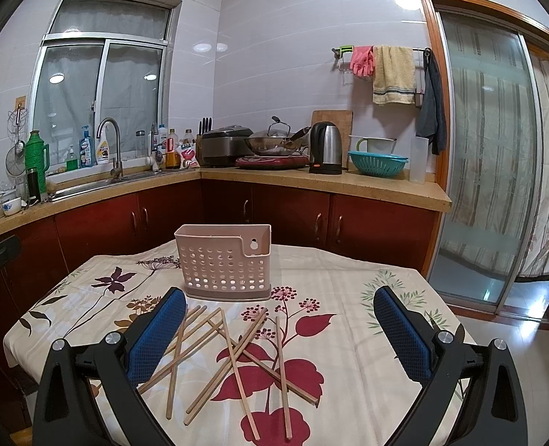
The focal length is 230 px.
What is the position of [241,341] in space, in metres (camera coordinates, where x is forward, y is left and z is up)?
(0.331, 0.055, -0.192)

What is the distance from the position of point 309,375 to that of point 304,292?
0.217 meters

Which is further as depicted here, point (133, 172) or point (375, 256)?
point (133, 172)

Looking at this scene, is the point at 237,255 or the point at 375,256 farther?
the point at 375,256

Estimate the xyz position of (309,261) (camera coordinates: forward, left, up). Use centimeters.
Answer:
(65.5, -10.1, -11.1)

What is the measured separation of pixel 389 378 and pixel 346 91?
4.486 feet

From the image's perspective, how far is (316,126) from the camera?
0.888 meters

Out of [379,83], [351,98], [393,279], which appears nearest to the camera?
[393,279]

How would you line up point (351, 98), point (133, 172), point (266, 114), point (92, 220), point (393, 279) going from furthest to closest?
point (266, 114)
point (133, 172)
point (351, 98)
point (92, 220)
point (393, 279)

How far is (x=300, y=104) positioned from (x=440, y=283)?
1.581 m

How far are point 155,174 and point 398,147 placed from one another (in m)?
1.334

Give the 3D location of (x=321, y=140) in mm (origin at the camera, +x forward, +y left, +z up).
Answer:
(901, -198, 345)

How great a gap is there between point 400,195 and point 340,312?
16.99 inches

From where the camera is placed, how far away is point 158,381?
245 millimetres

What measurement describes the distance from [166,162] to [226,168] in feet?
1.697

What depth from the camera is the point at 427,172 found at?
3.255ft

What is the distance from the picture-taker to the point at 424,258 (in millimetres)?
643

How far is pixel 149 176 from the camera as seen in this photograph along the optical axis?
1.052 m

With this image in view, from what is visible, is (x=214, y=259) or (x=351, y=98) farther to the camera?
(x=351, y=98)

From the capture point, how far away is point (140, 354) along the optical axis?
64 mm

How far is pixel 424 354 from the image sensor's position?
58 mm

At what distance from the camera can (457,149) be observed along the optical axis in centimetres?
101.9

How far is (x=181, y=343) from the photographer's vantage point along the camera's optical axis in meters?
0.328
